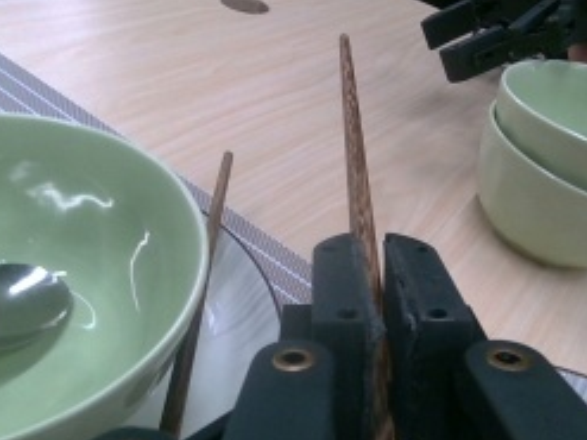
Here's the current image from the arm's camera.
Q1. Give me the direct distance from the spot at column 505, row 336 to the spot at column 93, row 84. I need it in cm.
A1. around 30.0cm

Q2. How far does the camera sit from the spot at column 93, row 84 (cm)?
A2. around 35.5cm

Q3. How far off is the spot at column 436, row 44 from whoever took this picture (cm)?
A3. around 40.1cm

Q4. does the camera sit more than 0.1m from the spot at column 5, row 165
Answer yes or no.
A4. yes

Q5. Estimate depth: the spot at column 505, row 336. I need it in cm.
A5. around 24.4cm

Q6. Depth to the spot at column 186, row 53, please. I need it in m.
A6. around 0.418m

